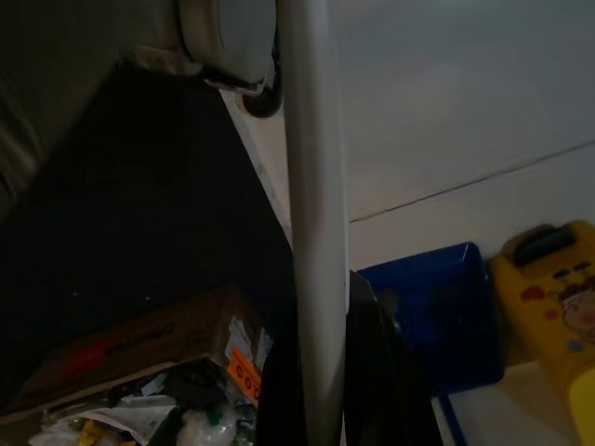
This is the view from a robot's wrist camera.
Is the surface at (x=401, y=229) less than 51 inches away from where the picture was taken?

Yep.

Where along the depth axis is the surface at (x=575, y=302), counting from the camera? In inches, please.

22.8 inches.

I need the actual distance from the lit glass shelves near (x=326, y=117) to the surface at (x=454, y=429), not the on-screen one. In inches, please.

Can't see any lit glass shelves.

How far is the blue bin from me, looking through this camera? In inches, please.

31.7 inches.

